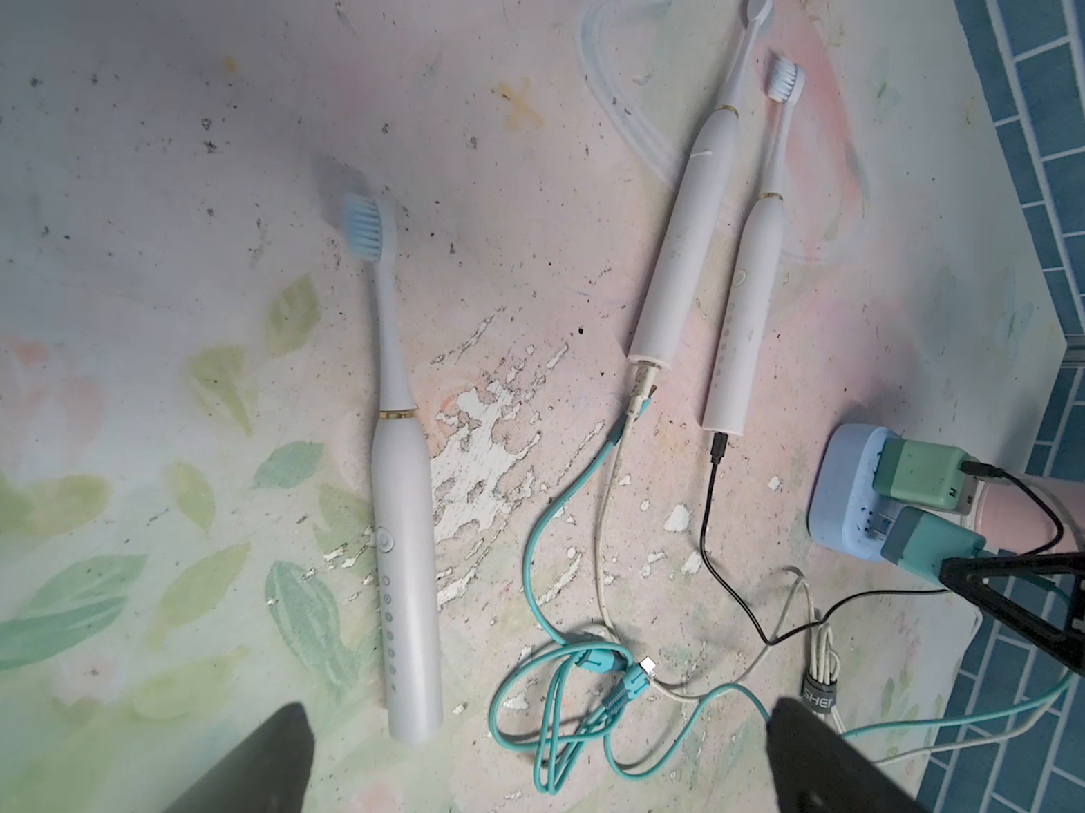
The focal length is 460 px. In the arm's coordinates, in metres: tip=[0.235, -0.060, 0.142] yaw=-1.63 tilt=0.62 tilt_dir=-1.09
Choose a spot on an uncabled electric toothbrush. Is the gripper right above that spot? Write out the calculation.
Uncabled electric toothbrush: pixel (403, 575)
Spot straight below the gripper: (394, 535)
Gap right in the picture ~ 0.003 m
Gap up in the picture ~ -0.016 m
Picture right, in the arm's axes = (cos(yaw), sin(yaw)) = (cos(-1.63), sin(-1.63)) = (-0.059, -0.998)
Picture up, in the arm's axes = (-sin(yaw), cos(yaw)) = (0.998, -0.059)
Move = gap right * picture right + gap up * picture up = 0.003 * (-0.059, -0.998) + (-0.016) * (0.998, -0.059) = (-0.016, -0.002) m
New position = tip + move = (0.235, -0.060) + (-0.016, -0.002) = (0.219, -0.062) m
Length of the move = sqrt((-0.016)**2 + (-0.002)**2) = 0.016 m
Lined up (within 0.02 m)? 0.016 < 0.02, so yes
